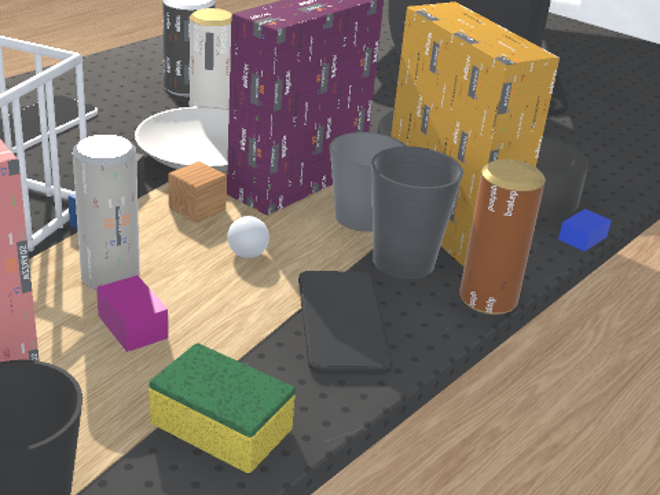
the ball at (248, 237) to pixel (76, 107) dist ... 39.3 centimeters.
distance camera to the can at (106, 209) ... 79.3 centimeters.
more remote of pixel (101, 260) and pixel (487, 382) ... Pixel (487, 382).
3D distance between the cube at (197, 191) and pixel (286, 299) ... 15.9 centimeters.
